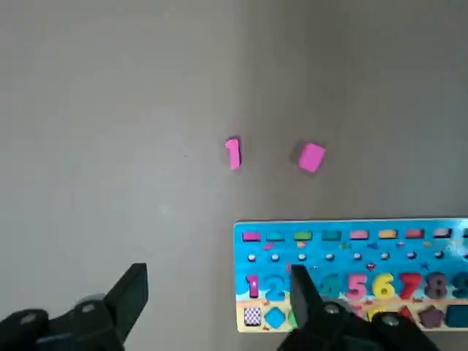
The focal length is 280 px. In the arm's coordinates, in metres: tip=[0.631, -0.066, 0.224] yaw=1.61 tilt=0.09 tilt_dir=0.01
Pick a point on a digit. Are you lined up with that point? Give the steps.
Digit: pixel (234, 153)
Where the gripper would land: (232, 180)
Error right in the picture ~ 0.003 m
Error up in the picture ~ 0.038 m
Picture right, in the arm's axes = (cos(yaw), sin(yaw)) = (cos(1.61), sin(1.61)) = (-0.039, 0.999)
Picture up, in the arm's axes = (-sin(yaw), cos(yaw)) = (-0.999, -0.039)
Move = error right * picture right + error up * picture up = 0.003 * (-0.039, 0.999) + 0.038 * (-0.999, -0.039) = (-0.038, 0.002) m
New position = tip + move = (0.631, -0.066) + (-0.038, 0.002) = (0.593, -0.064) m
Distance to move = sqrt((-0.038)**2 + 0.002**2) = 0.038 m
Lined up (within 0.02 m)? 0.038 >= 0.02, so no
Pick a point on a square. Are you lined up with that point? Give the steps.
Square: pixel (311, 156)
Where the gripper would land: (232, 180)
Error right in the picture ~ 0.100 m
Error up in the picture ~ 0.033 m
Picture right, in the arm's axes = (cos(yaw), sin(yaw)) = (cos(1.61), sin(1.61)) = (-0.039, 0.999)
Picture up, in the arm's axes = (-sin(yaw), cos(yaw)) = (-0.999, -0.039)
Move = error right * picture right + error up * picture up = 0.100 * (-0.039, 0.999) + 0.033 * (-0.999, -0.039) = (-0.037, 0.099) m
New position = tip + move = (0.631, -0.066) + (-0.037, 0.099) = (0.594, 0.033) m
Distance to move = sqrt((-0.037)**2 + 0.099**2) = 0.106 m
Lined up (within 0.02 m)? 0.106 >= 0.02, so no
